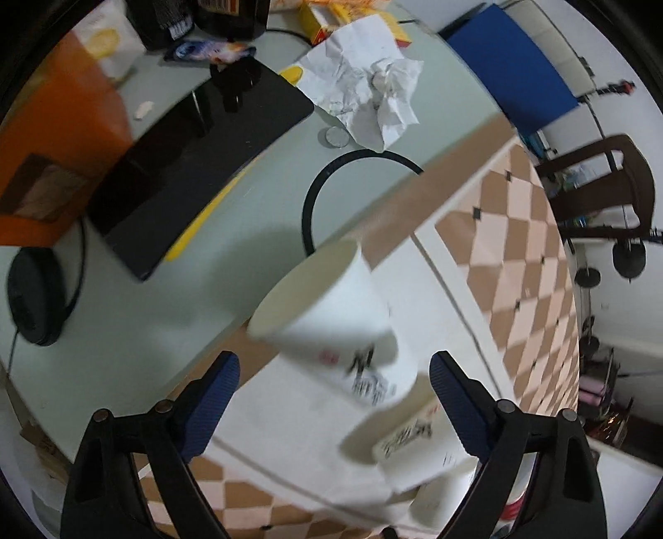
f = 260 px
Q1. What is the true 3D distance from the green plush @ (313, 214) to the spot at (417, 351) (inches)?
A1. Can't see any green plush.

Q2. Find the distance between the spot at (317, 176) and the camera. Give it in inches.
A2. 6.6 inches.

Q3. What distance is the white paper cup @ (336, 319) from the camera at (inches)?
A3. 4.3 inches.

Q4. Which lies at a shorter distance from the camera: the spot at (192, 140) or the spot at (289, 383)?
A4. The spot at (192, 140).

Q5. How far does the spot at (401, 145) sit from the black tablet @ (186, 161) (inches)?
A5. 6.3 inches.

